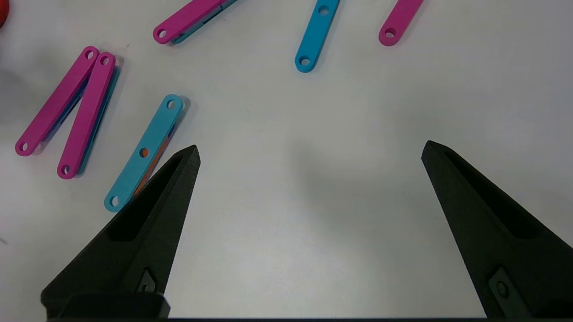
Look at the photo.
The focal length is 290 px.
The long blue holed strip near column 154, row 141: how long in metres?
0.117m
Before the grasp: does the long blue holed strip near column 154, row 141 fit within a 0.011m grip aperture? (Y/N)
N
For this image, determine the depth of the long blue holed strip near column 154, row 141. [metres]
0.261m
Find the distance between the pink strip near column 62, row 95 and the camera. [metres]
0.285m
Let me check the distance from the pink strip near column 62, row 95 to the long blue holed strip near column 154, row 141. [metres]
0.115m
